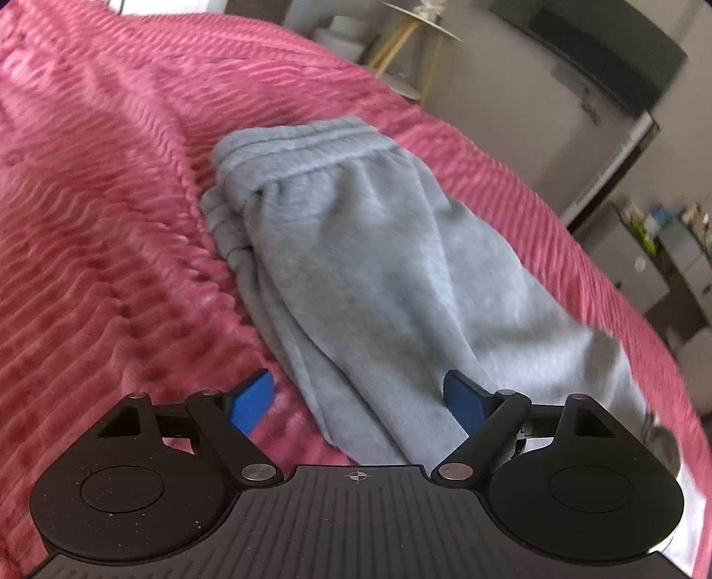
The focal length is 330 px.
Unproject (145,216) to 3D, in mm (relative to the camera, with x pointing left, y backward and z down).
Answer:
(140, -186, -49)

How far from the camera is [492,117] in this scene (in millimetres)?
1714

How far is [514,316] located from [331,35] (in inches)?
90.50

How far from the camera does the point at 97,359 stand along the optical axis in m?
0.12

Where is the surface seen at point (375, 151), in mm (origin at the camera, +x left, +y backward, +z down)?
(-14, -233, -103)

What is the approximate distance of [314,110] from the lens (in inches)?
14.46

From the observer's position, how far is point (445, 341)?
0.16 metres

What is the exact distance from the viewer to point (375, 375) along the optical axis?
0.503ft

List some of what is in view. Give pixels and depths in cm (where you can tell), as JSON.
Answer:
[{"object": "grey fleece pants", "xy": [356, 249], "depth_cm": 17.8}, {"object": "pink ribbed bedspread", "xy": [96, 186], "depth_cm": 17.7}, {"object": "small side table", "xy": [418, 26]}]

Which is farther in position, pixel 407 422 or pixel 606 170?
pixel 606 170

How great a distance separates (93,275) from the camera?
143 millimetres

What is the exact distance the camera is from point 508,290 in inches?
9.41

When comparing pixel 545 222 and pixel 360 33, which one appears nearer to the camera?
pixel 545 222

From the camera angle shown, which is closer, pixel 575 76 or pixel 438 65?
pixel 575 76

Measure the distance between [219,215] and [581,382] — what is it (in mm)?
335

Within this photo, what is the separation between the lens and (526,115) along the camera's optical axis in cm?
157.4

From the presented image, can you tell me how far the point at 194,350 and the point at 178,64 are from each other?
1.321 feet

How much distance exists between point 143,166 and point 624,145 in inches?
69.74
